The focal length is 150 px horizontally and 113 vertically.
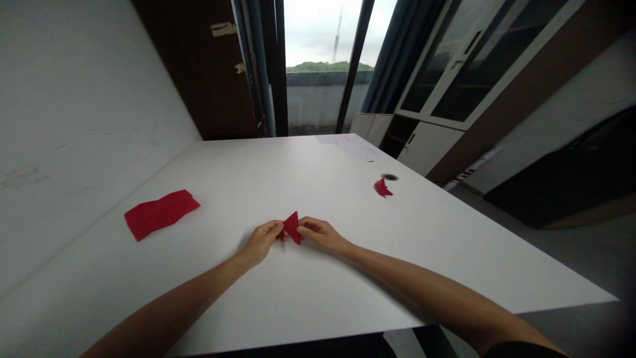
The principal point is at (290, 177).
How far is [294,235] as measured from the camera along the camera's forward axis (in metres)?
0.346

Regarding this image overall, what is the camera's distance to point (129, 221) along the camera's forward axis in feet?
1.600

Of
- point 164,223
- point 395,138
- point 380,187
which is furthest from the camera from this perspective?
point 395,138

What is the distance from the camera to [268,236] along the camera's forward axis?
0.351 metres

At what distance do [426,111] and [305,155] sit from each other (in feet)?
4.541

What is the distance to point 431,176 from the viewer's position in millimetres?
1448

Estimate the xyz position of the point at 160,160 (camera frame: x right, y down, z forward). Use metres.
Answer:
(-0.651, -0.115, 0.777)

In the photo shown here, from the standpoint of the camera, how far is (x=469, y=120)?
3.665 feet

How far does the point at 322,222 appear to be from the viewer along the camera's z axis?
356mm

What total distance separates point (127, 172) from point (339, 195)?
34.37 inches

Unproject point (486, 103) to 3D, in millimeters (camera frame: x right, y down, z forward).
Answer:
(1306, -661, 1028)

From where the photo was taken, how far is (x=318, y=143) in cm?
102.1

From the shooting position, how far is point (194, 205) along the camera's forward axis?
52.8cm

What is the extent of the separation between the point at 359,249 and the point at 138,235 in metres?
0.604

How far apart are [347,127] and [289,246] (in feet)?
7.544

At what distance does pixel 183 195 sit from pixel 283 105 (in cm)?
182.2

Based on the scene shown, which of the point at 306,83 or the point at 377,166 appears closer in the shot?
the point at 377,166

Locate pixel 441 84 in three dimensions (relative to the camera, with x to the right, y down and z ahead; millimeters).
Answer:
(1208, -999, 1239)

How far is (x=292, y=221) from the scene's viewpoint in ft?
1.157

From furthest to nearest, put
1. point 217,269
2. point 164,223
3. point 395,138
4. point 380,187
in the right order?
point 395,138 > point 380,187 > point 164,223 > point 217,269

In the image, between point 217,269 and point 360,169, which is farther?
point 360,169

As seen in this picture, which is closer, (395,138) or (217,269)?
(217,269)

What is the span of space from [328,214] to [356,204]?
11.1 cm
